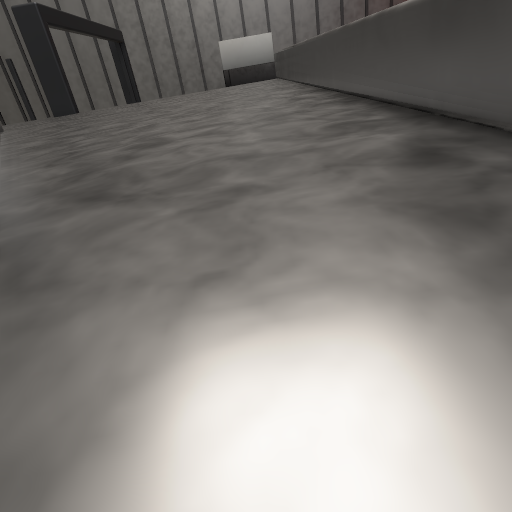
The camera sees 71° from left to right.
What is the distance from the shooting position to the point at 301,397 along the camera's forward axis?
0.265ft

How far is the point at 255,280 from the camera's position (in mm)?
127

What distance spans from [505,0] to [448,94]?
8.0 cm

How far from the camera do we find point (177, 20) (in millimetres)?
3697

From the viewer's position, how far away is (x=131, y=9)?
11.915 ft

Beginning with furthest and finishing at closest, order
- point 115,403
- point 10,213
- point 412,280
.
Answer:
point 10,213 → point 412,280 → point 115,403

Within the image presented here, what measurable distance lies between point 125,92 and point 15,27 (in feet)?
7.624

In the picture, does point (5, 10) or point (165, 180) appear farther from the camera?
point (5, 10)

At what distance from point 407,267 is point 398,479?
7.2 centimetres

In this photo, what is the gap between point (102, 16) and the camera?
3.646 meters

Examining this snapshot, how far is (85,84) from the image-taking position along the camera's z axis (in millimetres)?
3906

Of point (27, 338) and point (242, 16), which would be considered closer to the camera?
point (27, 338)

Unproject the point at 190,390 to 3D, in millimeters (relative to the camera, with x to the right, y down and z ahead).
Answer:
(-16, 33, 87)

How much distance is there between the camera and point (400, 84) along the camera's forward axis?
0.382 m

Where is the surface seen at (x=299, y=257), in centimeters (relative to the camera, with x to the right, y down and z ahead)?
(1.7, 0.1, 13.7)

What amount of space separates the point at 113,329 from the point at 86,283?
4.0 centimetres

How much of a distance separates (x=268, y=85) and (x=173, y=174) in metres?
1.017

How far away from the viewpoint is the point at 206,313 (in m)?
0.114

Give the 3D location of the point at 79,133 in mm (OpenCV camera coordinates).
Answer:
(-351, -243, 707)

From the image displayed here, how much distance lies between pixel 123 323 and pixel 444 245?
0.378 feet

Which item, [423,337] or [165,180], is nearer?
[423,337]

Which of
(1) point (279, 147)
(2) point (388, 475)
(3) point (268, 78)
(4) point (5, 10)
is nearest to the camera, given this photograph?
(2) point (388, 475)

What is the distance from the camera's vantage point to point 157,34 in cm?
374.4
